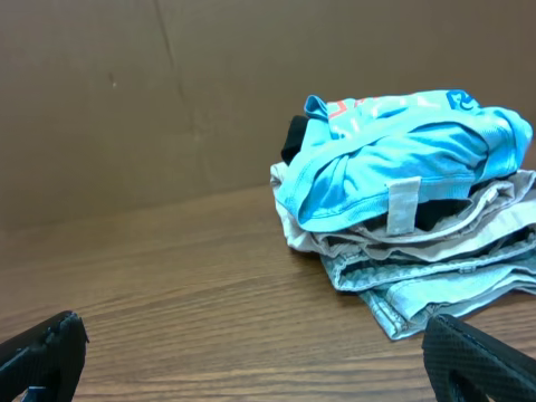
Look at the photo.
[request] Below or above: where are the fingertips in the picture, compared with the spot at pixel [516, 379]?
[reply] above
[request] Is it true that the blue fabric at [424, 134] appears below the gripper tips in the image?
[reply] no
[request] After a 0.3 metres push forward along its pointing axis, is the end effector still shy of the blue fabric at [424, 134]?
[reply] no
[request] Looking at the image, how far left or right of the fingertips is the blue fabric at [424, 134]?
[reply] right by 0.14 metres
